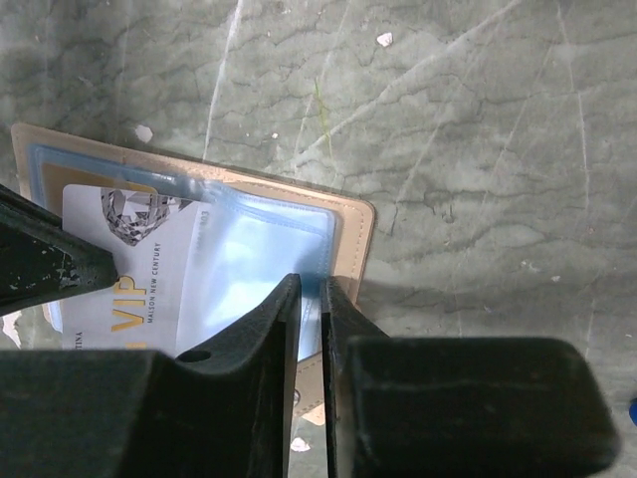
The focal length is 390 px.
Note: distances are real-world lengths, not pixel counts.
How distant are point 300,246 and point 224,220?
0.106 ft

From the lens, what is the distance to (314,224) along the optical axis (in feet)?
0.474

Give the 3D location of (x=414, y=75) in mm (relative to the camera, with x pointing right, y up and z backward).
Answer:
(27, 50, -120)

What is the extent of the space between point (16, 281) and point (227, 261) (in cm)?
7.0

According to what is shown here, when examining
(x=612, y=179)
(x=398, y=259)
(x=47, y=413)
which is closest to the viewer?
(x=47, y=413)

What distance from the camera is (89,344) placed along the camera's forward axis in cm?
16.5

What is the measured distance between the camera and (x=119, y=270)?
0.155m

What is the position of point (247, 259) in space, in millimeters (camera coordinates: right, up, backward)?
(-31, -9, -156)

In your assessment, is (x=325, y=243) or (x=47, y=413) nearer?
(x=47, y=413)

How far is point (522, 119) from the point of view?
117 mm

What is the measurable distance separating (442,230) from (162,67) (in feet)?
0.381

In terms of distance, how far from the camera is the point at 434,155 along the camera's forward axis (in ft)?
0.417

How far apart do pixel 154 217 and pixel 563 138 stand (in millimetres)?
144

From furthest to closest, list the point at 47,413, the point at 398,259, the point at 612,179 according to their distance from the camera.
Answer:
the point at 398,259 → the point at 612,179 → the point at 47,413

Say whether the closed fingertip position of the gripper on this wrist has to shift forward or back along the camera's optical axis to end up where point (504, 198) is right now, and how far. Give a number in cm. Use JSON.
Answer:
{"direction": "back", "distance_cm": 2.4}

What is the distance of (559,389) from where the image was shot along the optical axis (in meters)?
0.031

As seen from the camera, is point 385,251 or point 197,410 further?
point 385,251

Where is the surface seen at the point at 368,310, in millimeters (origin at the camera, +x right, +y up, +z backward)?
(17, -29, -154)

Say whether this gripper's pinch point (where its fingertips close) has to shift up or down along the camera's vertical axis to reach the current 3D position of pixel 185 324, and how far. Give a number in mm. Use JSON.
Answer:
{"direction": "down", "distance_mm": 22}

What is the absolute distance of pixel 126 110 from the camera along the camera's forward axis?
151mm

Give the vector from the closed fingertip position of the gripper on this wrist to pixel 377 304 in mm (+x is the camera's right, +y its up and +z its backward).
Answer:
(23, -10, -3)

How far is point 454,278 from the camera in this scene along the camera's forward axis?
14.0 cm

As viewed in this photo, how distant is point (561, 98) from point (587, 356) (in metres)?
0.089

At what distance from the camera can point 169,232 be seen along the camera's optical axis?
0.155m

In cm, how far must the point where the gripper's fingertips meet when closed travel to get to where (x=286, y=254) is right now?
1.6

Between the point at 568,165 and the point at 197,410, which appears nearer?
the point at 197,410

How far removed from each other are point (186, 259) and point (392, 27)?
114 mm
